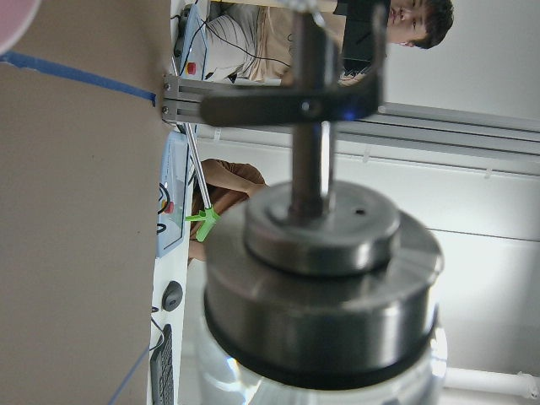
[INFO] the point at <135, 191> z-depth: 51cm.
[INFO] distance camera to the point at <362, 388>: 15cm.
[INFO] the point at <117, 356> depth estimate: 52cm.
